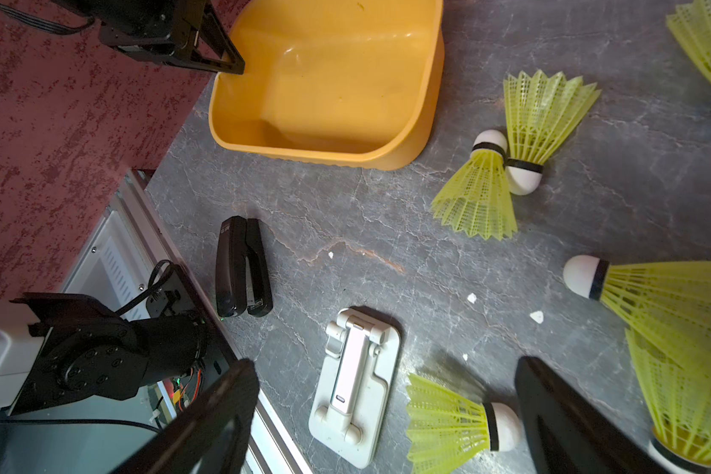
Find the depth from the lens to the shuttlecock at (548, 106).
about 0.209 m
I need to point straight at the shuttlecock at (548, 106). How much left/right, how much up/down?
0.117 m to the right and 0.060 m up
